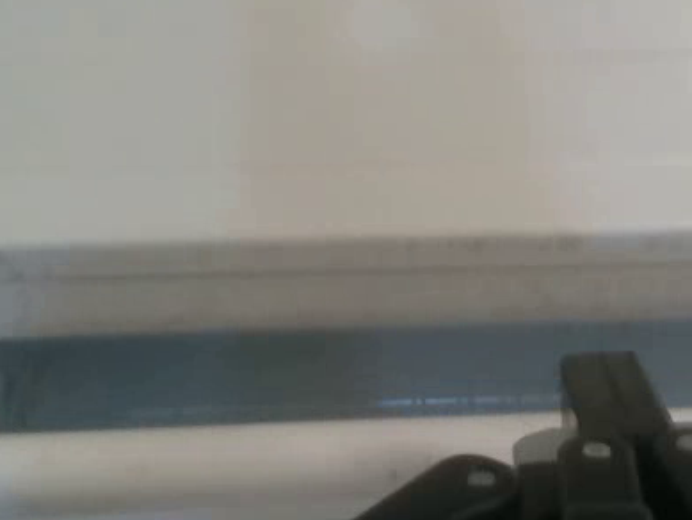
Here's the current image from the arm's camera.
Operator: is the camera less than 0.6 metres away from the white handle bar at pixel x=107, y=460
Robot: Yes.
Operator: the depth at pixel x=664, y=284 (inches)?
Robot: 11.0 inches.
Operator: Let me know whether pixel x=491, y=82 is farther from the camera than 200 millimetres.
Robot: Yes.
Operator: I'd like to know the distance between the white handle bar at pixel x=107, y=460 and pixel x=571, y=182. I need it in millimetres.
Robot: 128 millimetres.
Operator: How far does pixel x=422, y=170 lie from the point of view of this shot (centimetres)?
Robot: 26.4 centimetres.
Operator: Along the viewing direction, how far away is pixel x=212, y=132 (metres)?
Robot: 0.268 metres.
